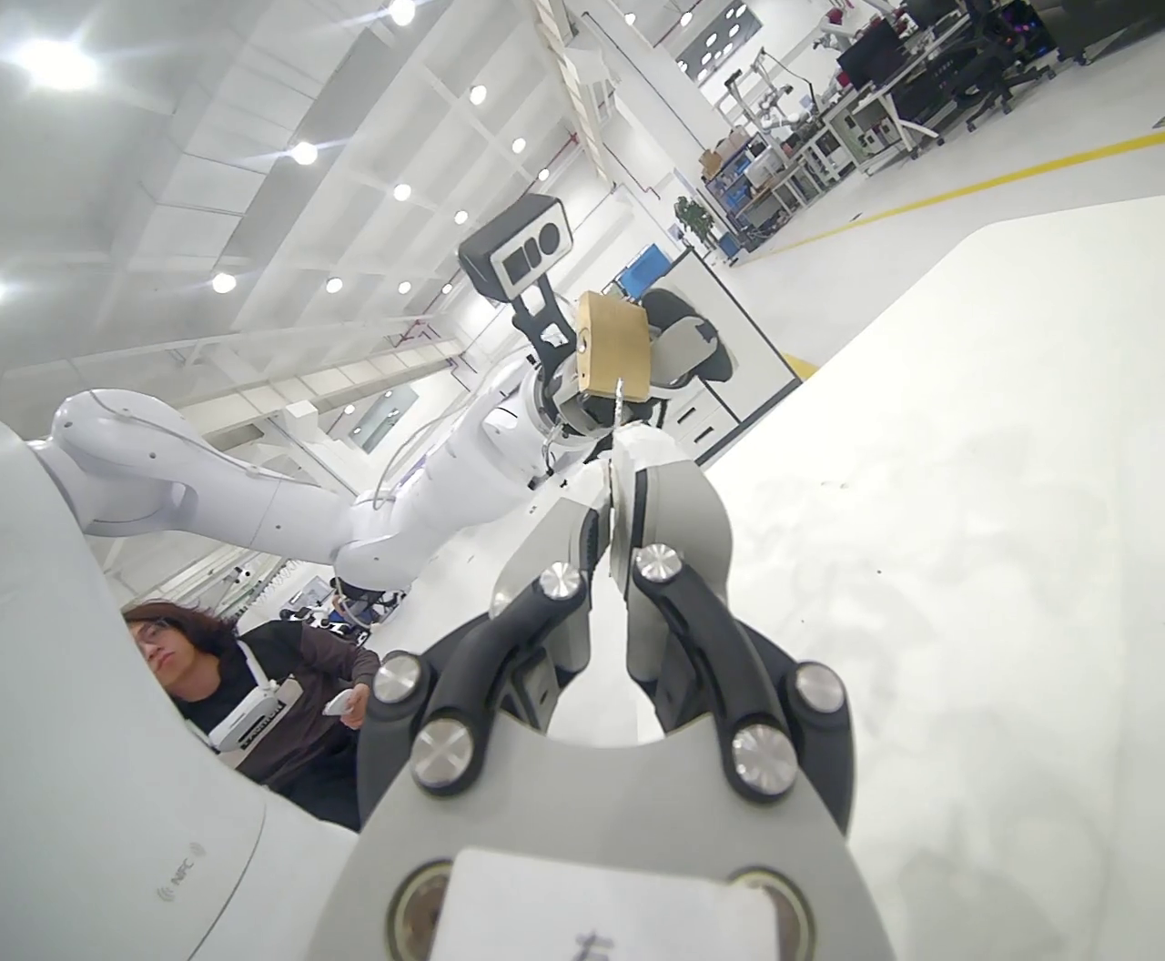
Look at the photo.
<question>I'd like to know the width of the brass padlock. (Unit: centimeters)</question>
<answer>Around 4.3 centimetres</answer>
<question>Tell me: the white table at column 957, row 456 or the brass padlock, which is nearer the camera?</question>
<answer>The brass padlock</answer>
